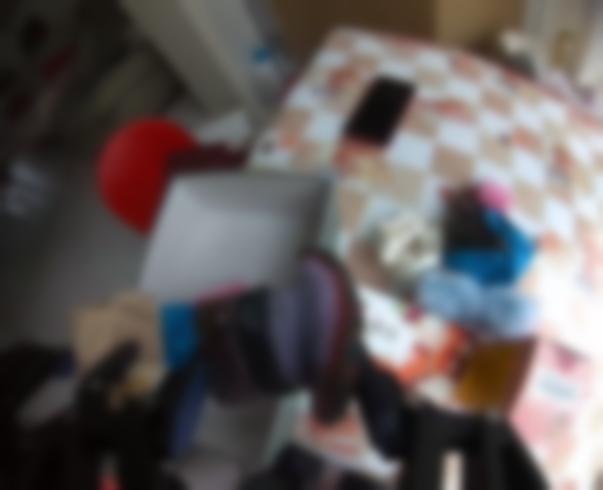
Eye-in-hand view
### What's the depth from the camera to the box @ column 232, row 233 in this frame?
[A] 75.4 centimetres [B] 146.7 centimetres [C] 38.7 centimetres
C

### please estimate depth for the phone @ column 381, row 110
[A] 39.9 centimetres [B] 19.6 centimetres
A

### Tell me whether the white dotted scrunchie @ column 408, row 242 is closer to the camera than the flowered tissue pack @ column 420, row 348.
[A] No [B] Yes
A

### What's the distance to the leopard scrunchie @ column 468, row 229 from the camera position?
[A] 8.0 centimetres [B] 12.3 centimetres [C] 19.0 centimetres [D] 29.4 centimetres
D

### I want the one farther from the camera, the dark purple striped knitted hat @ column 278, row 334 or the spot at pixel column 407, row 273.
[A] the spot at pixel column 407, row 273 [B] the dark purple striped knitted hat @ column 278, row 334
A

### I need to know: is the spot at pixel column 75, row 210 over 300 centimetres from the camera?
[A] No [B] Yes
A

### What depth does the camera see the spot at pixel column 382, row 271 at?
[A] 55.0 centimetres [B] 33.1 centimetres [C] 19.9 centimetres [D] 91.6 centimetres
B

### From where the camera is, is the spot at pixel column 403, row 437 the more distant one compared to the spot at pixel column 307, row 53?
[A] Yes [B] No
B

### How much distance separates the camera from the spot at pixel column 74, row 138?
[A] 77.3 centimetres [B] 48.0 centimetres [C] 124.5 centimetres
C

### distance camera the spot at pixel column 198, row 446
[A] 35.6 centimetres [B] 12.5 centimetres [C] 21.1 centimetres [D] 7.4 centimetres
C

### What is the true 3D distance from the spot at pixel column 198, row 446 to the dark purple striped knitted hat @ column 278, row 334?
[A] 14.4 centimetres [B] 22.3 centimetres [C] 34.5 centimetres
B

